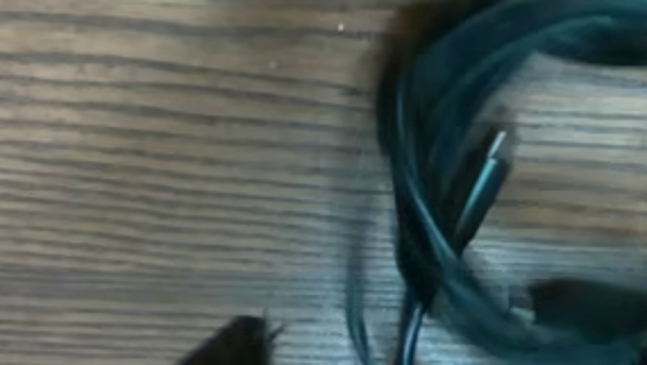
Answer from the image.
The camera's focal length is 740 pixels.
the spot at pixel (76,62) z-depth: 19.5 cm.
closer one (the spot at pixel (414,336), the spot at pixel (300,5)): The spot at pixel (300,5).
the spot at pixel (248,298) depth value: 21.3 cm.
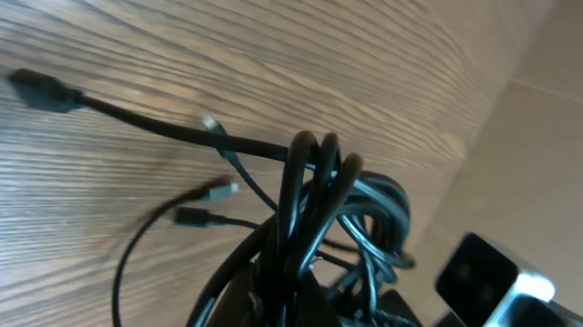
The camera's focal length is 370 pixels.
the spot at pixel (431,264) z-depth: 87.3 cm.
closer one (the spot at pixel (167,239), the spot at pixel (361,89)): The spot at pixel (167,239).
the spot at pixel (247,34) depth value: 24.9 cm.
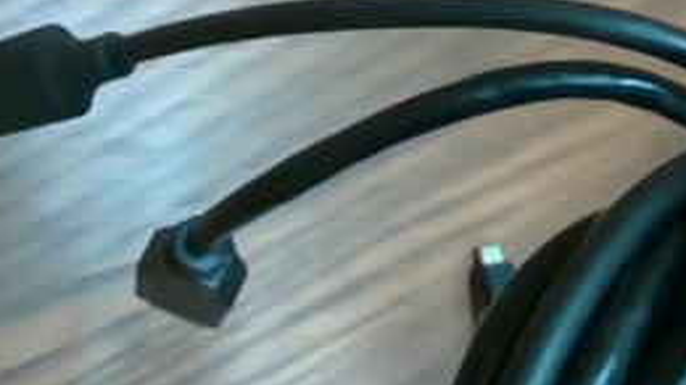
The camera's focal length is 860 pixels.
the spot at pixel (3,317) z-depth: 22.6 cm.
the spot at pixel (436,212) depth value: 26.6 cm.
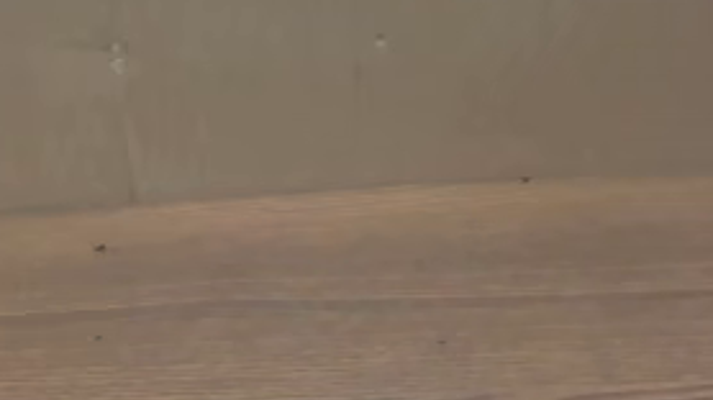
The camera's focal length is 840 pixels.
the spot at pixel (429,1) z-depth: 58.8 cm.
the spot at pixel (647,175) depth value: 62.9 cm.
